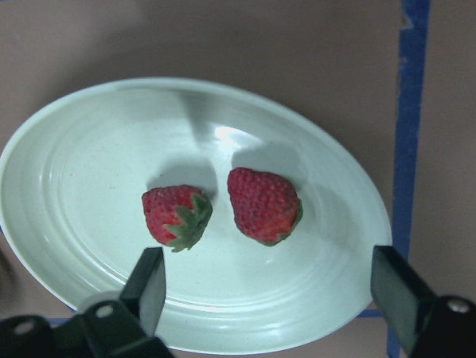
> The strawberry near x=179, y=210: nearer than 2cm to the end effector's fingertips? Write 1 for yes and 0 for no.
0
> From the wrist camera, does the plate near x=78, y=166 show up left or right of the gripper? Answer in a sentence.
Relative to the gripper, the plate near x=78, y=166 is on the left.
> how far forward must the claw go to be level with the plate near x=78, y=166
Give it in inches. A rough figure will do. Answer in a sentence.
Moving straight along its axis, the tool tip reaches the level of the plate near x=78, y=166 after 1in.
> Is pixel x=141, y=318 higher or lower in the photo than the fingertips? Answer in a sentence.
Pixel x=141, y=318 is lower in the photo.
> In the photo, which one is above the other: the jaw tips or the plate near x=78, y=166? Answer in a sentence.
In the photo, the plate near x=78, y=166 is above the jaw tips.
